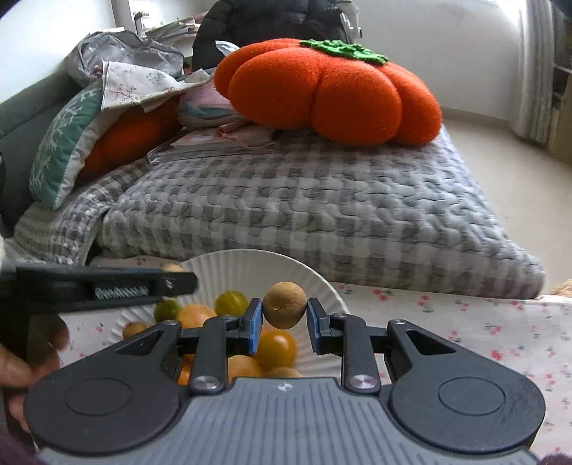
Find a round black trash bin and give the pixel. I can't spot any round black trash bin.
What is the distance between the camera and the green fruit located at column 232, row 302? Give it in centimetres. 20.7 centimetres
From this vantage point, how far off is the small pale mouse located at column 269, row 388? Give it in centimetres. No small pale mouse in view, so I can't say.
